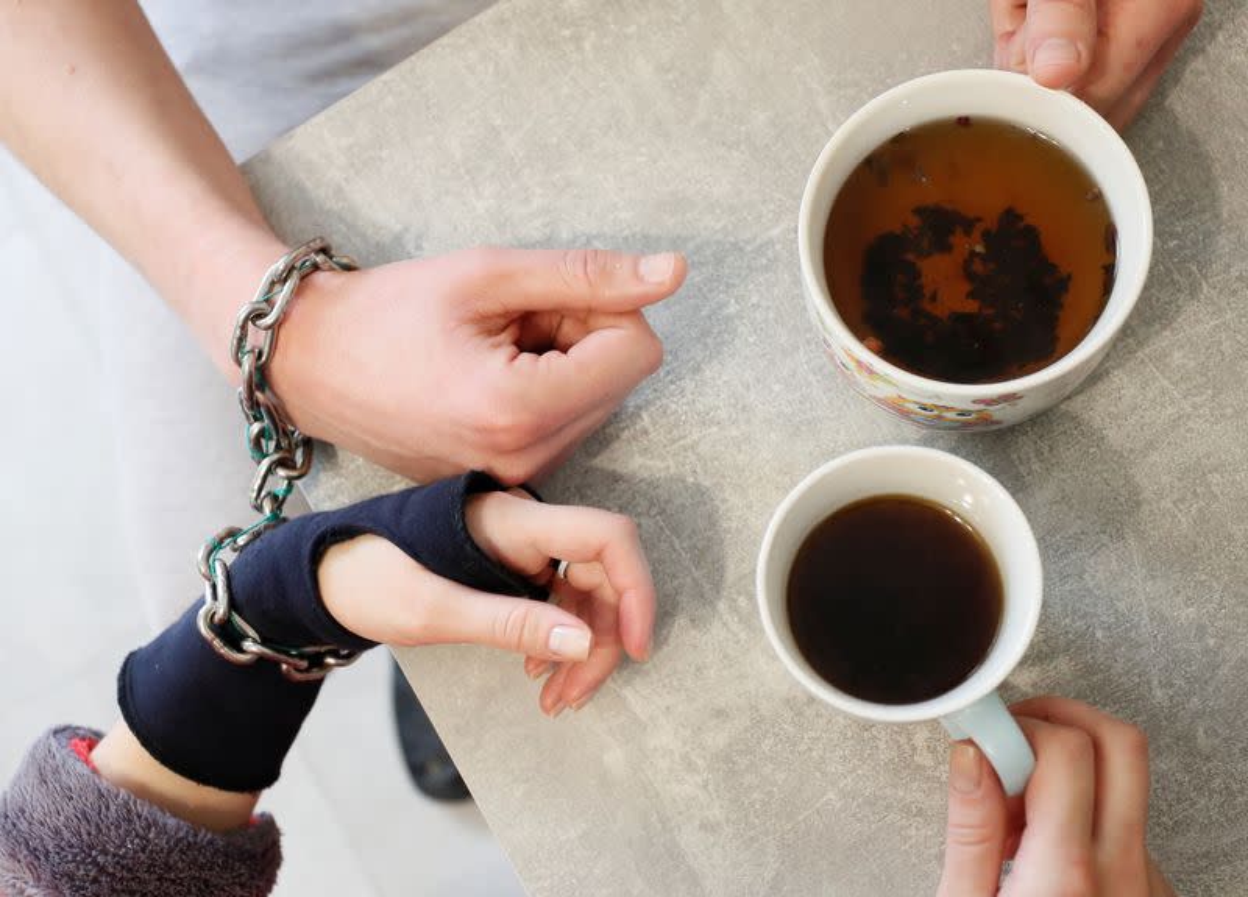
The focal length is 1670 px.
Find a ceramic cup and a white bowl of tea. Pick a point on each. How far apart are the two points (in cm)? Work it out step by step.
Ceramic cup: pixel (1003, 108), depth ~ 47.9 cm
White bowl of tea: pixel (974, 248), depth ~ 48.8 cm
Gap in the image plane ~ 4.0 cm
Depth gap = 48.8 - 47.9 = 0.9 cm
Straight-line distance = sqrt(gap in the image plane**2 + depth gap**2) = sqrt(4.0**2 + 0.9**2) = 4.1 cm
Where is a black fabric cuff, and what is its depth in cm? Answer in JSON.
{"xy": [389, 518], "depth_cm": 49.9}
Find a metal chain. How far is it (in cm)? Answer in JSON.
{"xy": [270, 468], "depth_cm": 52.8}
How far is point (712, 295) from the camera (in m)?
0.52
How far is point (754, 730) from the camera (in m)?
0.50
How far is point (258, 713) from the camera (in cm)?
55.3
